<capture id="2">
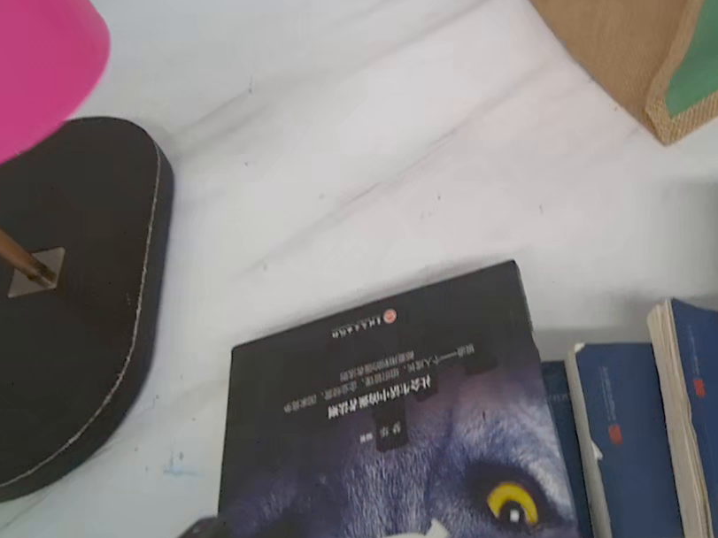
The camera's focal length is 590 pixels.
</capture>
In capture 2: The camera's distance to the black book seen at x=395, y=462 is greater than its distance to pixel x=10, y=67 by 0.06 metres.
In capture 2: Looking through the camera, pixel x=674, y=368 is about 0.23 metres away.
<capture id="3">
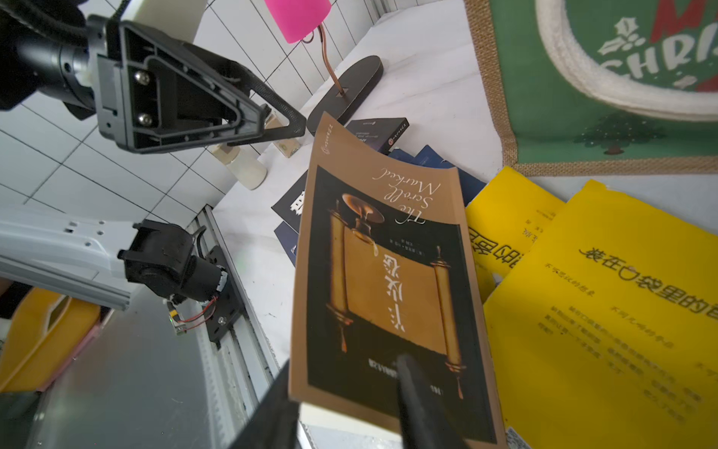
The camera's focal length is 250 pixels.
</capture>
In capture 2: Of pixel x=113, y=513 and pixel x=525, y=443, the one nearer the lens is pixel x=525, y=443.
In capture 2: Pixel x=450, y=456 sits 0.25 metres from the camera.
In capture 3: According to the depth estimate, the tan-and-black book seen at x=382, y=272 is 0.14 metres from the camera.
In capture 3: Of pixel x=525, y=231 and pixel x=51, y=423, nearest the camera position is pixel x=525, y=231.
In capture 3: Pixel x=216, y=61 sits 0.20 metres from the camera.
